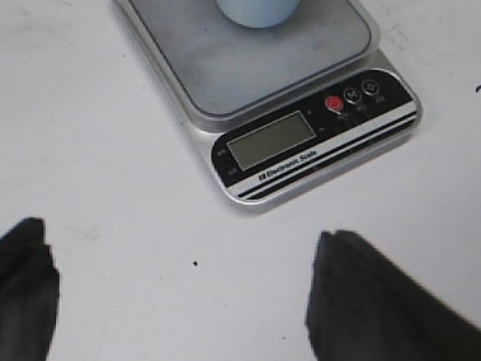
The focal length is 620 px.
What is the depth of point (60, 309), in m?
0.359
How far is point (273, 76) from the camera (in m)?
0.398
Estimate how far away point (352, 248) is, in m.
0.104
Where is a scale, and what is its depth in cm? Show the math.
Pixel: (288, 103)
Edge pixels: (173, 100), (355, 0)
Size in pixels = sqrt((355 - 173)**2 + (100 - 0)**2) = 208 px
Actual size ~ 14.6 cm
Distance = focal length * actual size / size in pixels = 620 * 14.6 / 208 = 43.5 cm
